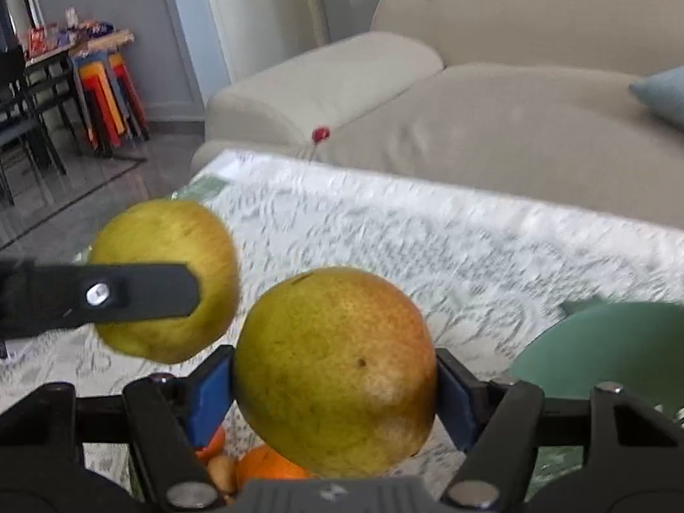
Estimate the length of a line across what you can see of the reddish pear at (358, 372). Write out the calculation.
Actual span ≈ 5.2 cm
Endpoints: (234, 372), (437, 372)
Span in pixels = 437 - 234 = 203 px
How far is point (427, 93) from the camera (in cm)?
94.7
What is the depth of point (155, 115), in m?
2.733
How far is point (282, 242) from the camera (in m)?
0.570
